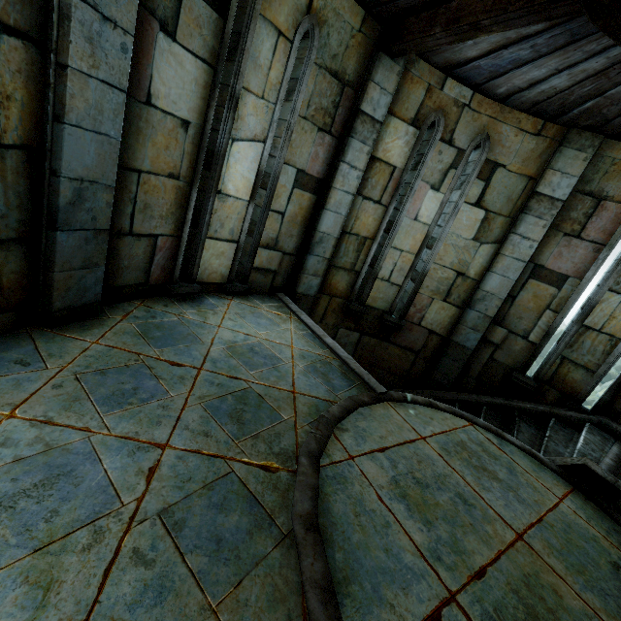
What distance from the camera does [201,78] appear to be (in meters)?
3.15

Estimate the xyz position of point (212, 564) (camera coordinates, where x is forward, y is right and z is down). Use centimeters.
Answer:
(158, -50, 129)

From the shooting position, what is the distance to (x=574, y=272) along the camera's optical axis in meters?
5.32

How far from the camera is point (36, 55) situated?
77.7 inches

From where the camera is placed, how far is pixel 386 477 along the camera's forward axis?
99.5 inches

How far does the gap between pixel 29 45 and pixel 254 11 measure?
2283 mm

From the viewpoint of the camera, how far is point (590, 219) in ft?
16.9

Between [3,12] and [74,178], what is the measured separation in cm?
92

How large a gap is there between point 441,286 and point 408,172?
2237mm

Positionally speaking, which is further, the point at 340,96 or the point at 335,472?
the point at 340,96

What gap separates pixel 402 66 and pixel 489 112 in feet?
5.77

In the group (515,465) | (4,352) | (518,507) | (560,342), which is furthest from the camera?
(560,342)

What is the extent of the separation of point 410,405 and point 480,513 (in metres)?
1.31

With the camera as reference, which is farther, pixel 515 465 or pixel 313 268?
pixel 313 268

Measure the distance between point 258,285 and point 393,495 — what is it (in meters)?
3.68

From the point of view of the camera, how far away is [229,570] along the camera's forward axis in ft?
5.20

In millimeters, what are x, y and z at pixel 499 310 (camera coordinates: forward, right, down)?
(5914, 3595, 9)

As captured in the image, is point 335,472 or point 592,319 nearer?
point 335,472

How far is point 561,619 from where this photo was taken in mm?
1960

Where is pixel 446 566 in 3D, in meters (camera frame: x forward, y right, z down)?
(2.02, 0.88, 1.66)

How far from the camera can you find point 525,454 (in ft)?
11.8

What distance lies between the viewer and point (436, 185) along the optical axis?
217 inches

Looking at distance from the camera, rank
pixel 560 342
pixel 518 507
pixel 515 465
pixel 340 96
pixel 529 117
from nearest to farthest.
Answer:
pixel 518 507 → pixel 515 465 → pixel 340 96 → pixel 529 117 → pixel 560 342
